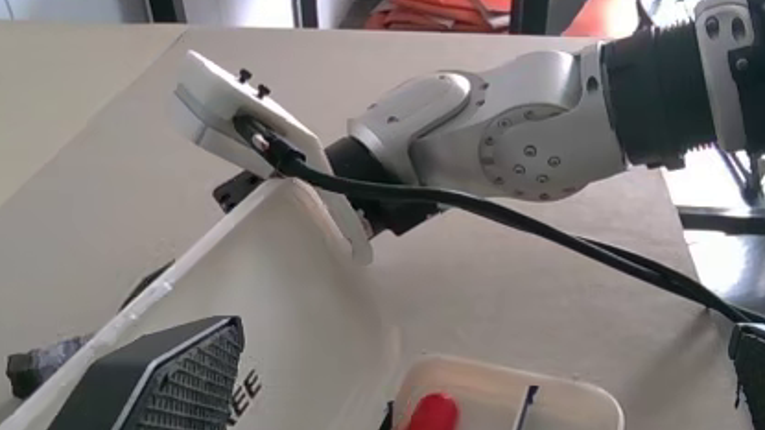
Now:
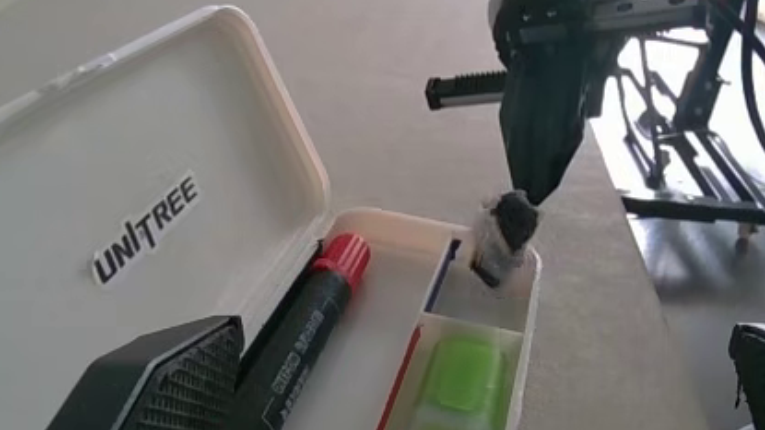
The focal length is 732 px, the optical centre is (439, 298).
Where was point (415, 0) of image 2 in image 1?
[487, 69]
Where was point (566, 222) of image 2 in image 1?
[651, 350]
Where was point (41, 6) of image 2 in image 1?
[125, 114]
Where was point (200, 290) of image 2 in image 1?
out of view
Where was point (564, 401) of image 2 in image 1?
out of view
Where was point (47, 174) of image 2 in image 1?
hidden
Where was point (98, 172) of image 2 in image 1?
hidden
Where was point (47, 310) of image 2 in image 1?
out of view
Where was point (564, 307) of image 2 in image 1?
out of view
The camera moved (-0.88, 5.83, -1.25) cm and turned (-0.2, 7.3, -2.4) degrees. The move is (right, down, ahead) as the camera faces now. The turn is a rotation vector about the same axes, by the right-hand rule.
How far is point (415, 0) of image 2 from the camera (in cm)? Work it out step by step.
Match in image 1: (487, 69)
Lens distortion: small
Corrected for the turn = (487, 69) rotated by (0.2, -7.3, 2.4) degrees = (403, 67)
Shift in y = 67 - 0 = 67 px
Pixels from centre = 67 - 298 = -231 px
Depth = (focal length * move down - pixels from centre * move ahead) / shift = (732 * 5.83 - (-231) * (-1.25)) / 67 = (4267.56 - 288.75) / 67 = 3978.81 / 67 = 59.4 cm
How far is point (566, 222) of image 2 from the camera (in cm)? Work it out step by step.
Match in image 1: (651, 350)
Lens distortion: small
Corrected for the turn = (651, 350) rotated by (0.2, -7.3, 2.4) degrees = (551, 353)
Shift in y = 353 - 222 = 131 px
Pixels from centre = 353 - 298 = 55 px
Depth = (focal length * move down - pixels from centre * move ahead) / shift = (732 * 5.83 - 55 * (-1.25)) / 131 = (4267.56 - (-68.75)) / 131 = 4336.31 / 131 = 33.1 cm
